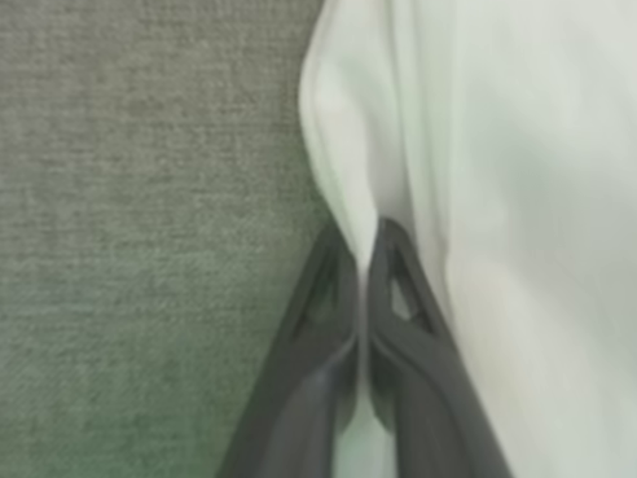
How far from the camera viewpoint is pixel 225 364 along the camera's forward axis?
9.8 centimetres

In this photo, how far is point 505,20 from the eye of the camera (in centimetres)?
9.1

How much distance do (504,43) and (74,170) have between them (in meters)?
0.066

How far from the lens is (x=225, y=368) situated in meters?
0.098

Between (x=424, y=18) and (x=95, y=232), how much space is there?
0.058 metres

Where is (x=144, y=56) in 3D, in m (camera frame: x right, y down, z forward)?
(-0.026, -0.028, 0.095)

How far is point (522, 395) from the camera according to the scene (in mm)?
95

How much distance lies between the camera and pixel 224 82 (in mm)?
96

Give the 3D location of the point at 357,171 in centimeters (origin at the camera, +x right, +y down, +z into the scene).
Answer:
(0.6, -1.0, 9.2)

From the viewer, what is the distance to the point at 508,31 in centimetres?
9.1

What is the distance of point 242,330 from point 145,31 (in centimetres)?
4.7

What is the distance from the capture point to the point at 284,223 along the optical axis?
9.7 cm

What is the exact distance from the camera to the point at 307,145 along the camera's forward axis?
96 millimetres

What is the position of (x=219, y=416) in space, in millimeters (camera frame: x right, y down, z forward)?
(-15, 27, 99)

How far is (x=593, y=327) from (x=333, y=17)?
0.199 feet

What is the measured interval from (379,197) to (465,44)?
0.084ft

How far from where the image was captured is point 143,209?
0.097 metres
